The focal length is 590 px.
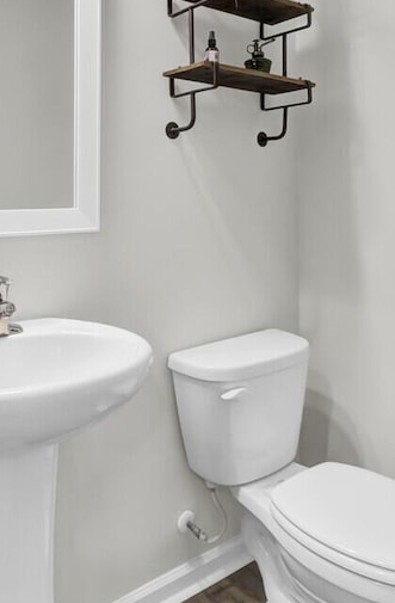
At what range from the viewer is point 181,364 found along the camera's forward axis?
5.34 feet

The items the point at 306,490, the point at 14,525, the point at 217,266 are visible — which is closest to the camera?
the point at 14,525

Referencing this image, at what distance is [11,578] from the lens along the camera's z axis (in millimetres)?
1121

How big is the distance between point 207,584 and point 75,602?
460 mm

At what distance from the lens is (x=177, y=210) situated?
1641mm

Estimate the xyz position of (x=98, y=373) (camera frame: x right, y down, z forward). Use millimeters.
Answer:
(-165, 115, 991)

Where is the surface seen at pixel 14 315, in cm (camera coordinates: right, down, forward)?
(-42, 3, 133)

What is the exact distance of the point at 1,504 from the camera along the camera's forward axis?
1095mm

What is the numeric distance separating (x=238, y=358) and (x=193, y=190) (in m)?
0.49

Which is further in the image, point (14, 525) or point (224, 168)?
point (224, 168)

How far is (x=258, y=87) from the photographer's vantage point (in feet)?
5.60

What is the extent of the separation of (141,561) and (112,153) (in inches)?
43.3

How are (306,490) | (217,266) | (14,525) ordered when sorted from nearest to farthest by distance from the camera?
1. (14,525)
2. (306,490)
3. (217,266)

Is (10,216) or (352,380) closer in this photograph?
(10,216)

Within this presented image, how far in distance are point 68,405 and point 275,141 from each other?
1.27m

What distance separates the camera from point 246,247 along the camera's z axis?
186cm

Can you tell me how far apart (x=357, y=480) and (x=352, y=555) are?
30cm

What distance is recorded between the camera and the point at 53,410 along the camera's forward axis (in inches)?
36.3

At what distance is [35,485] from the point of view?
111 centimetres

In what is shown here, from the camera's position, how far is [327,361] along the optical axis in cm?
201

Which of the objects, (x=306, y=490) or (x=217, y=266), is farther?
(x=217, y=266)

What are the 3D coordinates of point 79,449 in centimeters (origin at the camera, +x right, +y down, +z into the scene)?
(-30, 36, 151)

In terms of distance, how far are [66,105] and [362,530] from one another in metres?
1.16
